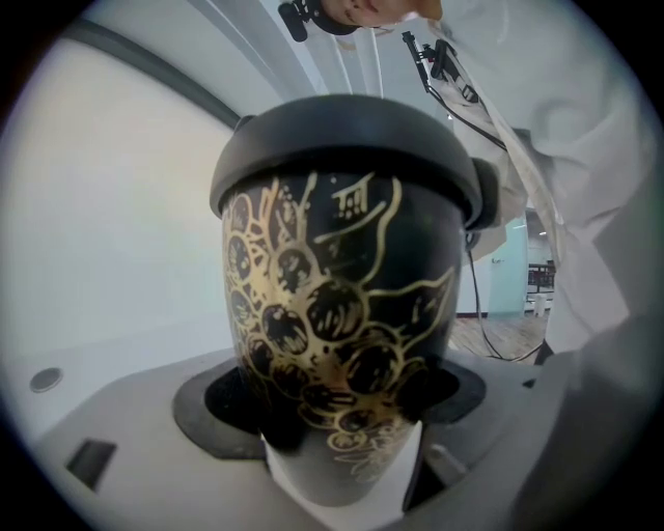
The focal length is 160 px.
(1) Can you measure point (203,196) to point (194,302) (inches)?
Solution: approx 20.7 in
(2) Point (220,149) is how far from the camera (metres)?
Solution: Close to 0.649 m.
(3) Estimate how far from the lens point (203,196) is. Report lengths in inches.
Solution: 24.1 in.
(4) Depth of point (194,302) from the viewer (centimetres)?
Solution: Depth: 58.8 cm.
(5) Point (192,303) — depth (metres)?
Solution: 0.576 m.
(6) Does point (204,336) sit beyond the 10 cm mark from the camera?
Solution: yes
